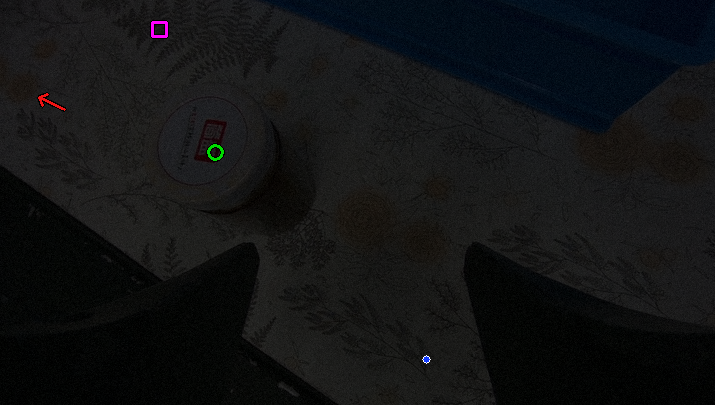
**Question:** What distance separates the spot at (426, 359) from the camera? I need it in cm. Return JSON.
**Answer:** {"estimate_cm": 22}

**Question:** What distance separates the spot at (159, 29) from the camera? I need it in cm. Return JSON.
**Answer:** {"estimate_cm": 31}

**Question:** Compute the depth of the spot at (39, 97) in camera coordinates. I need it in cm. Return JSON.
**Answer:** {"estimate_cm": 30}

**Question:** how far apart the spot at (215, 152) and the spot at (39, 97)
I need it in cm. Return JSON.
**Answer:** {"estimate_cm": 26}

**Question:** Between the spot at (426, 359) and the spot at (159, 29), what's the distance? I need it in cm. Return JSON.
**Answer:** {"estimate_cm": 33}

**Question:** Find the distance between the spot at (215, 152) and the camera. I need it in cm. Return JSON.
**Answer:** {"estimate_cm": 17}

